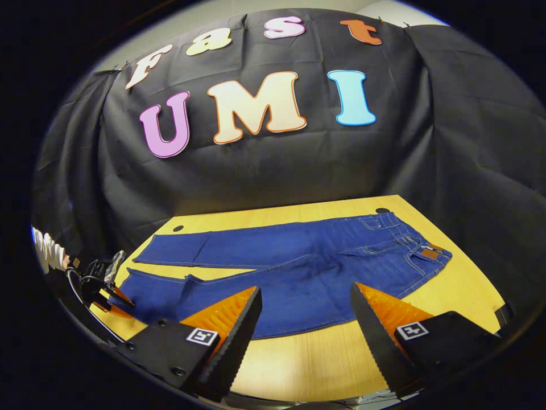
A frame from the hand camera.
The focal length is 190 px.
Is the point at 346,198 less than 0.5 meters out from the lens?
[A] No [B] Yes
A
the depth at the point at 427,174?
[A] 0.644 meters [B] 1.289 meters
A
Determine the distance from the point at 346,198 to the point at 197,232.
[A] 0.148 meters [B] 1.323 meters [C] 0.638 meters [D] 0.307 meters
C
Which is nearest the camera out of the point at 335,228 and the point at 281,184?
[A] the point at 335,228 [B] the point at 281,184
A
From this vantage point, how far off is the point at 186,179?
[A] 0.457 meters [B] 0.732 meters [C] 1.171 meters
B
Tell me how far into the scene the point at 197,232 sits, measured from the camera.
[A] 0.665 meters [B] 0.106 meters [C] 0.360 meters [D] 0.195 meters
A
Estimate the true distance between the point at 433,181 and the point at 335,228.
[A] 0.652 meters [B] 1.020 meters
A
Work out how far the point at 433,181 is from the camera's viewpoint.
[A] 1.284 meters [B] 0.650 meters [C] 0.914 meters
B
